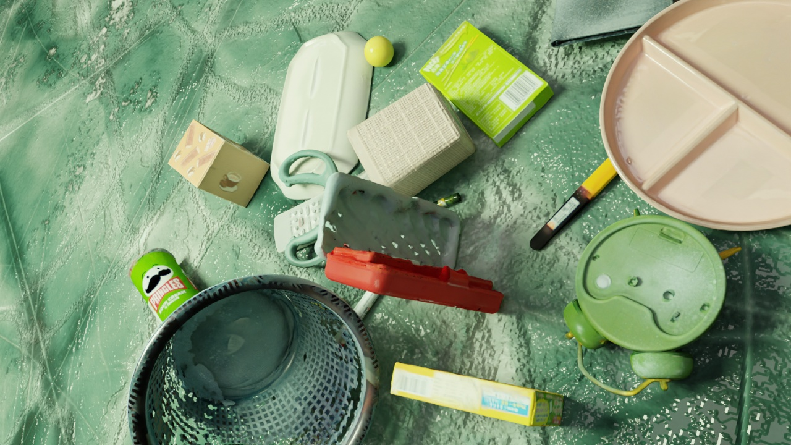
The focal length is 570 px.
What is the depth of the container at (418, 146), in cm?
65.0
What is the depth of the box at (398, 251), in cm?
54.0
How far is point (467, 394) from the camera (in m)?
0.515
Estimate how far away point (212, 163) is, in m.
0.796
